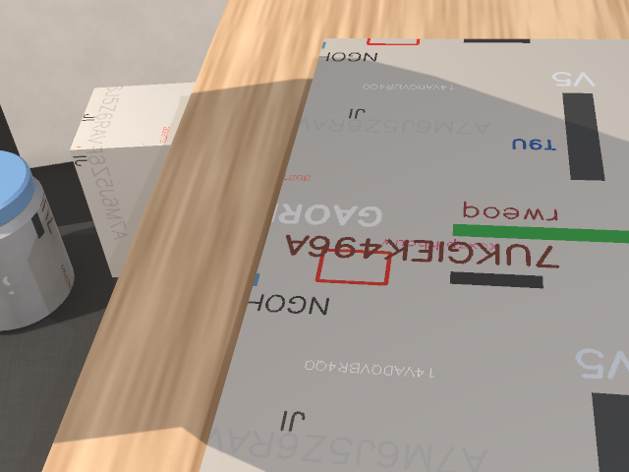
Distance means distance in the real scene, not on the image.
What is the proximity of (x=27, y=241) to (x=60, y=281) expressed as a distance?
0.166 feet

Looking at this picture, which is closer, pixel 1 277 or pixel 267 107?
pixel 267 107

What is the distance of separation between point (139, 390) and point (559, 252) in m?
0.12

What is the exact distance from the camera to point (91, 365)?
24.4cm

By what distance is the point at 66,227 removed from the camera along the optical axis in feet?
2.23

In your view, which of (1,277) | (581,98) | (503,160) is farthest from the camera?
(1,277)

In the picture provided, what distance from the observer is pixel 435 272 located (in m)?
0.24

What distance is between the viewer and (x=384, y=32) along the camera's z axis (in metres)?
0.37

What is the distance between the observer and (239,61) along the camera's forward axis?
0.36 m

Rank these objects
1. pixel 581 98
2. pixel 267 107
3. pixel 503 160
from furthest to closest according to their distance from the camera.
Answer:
pixel 267 107 → pixel 581 98 → pixel 503 160

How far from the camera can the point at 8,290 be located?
0.57 meters

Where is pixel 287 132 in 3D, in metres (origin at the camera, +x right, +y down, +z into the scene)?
(-0.010, -0.038, 0.321)

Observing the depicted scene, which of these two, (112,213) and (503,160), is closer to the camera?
(503,160)

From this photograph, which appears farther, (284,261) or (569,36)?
(569,36)

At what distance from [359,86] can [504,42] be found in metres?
0.06

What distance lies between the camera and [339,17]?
0.38 meters

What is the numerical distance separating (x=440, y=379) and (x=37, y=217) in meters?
0.41

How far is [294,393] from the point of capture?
8.57 inches

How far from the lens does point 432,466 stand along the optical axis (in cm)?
19.9

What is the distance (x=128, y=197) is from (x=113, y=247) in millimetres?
41

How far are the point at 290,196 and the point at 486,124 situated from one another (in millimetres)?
74

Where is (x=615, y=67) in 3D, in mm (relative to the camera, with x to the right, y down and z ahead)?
(110, -61, 316)

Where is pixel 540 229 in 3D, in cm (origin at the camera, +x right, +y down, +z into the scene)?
(6.6, -0.2, 25.5)
